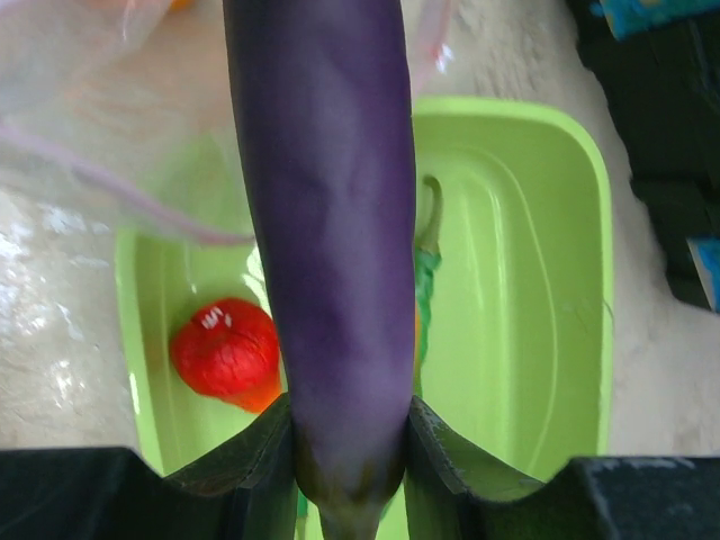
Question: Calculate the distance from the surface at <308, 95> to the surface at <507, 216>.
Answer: About 289mm.

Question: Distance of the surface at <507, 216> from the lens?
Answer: Close to 354mm.

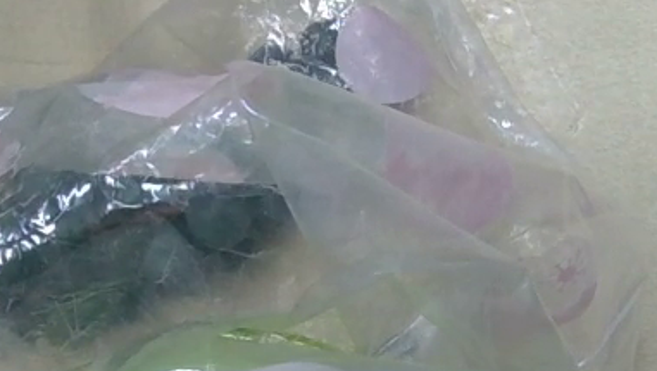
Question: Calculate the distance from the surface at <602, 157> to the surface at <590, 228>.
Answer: About 21mm.

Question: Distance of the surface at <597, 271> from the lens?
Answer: Close to 207mm.

